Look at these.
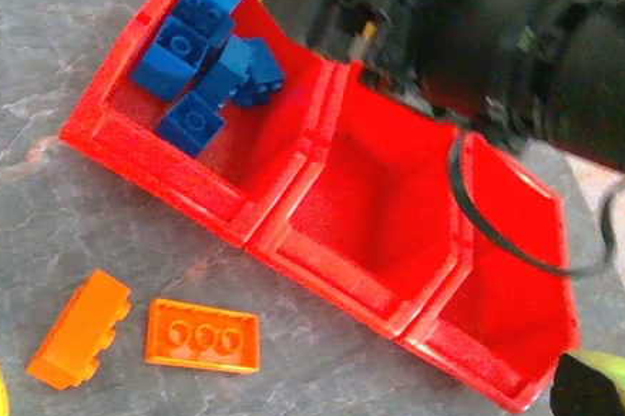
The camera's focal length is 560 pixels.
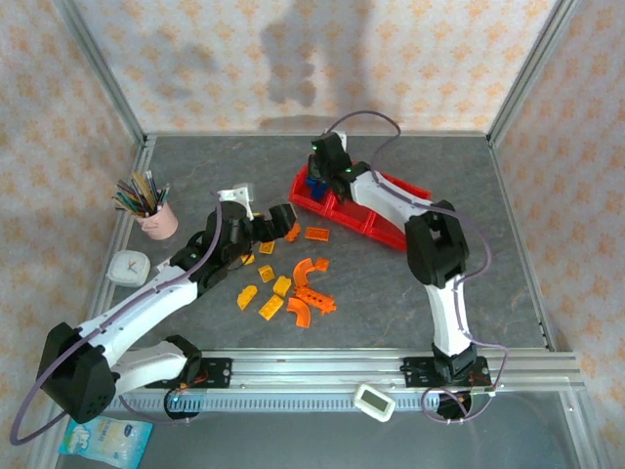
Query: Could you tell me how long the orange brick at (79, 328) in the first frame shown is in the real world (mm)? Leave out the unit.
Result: 54
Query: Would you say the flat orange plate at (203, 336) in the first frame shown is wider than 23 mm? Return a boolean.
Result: true
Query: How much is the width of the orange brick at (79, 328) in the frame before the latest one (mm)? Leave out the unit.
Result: 27
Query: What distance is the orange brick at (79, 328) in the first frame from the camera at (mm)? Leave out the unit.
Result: 251
